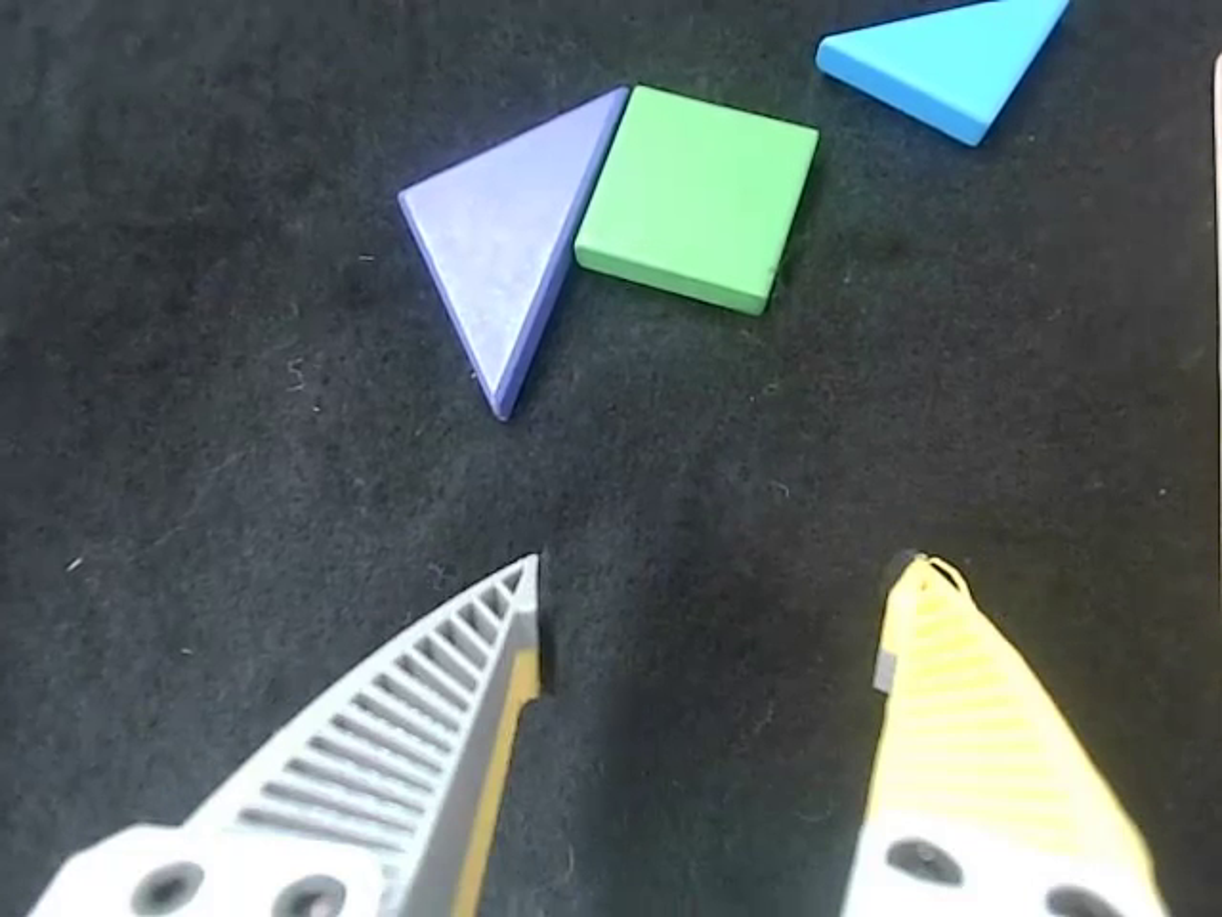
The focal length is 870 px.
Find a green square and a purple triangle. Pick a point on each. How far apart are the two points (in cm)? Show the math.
Green square: pixel (697, 197), depth ≈ 16.1 cm
Purple triangle: pixel (499, 241), depth ≈ 16.5 cm
Difference in the image plane ≈ 3.8 cm
Depth difference = 16.5 - 16.1 = 0.4 cm
Straight-line distance = √(difference in the image plane² + depth difference²) = √(3.8² + 0.4²) = 3.8 cm
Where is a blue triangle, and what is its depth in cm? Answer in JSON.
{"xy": [946, 62], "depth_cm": 16.4}
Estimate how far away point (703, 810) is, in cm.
15.2
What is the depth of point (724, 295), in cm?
16.0
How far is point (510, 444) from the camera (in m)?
0.164
